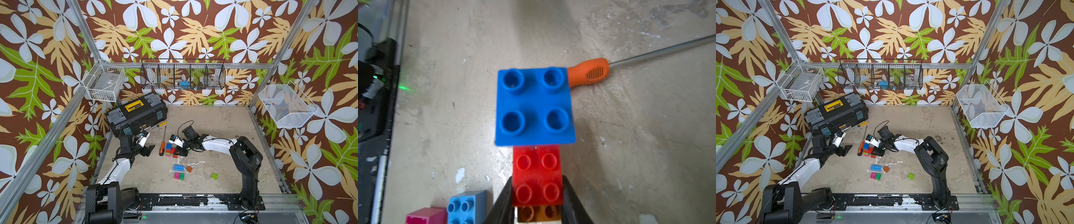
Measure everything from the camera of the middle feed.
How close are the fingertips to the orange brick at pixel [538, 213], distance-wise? 2.0 cm
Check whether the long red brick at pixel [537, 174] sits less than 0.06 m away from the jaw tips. Yep
